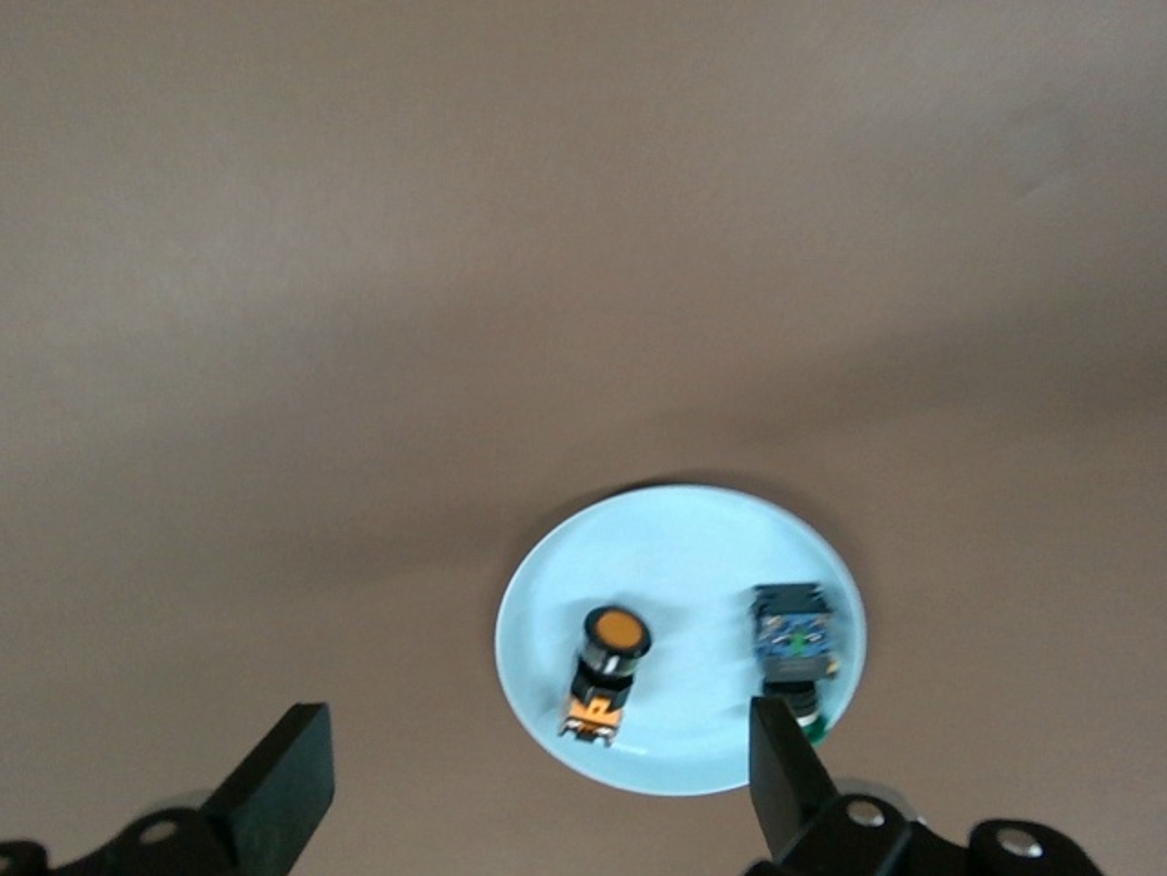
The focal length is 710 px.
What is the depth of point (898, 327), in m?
0.311
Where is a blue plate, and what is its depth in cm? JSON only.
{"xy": [682, 552], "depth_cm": 35.1}
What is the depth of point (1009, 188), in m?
0.290
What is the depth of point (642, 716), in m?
0.386
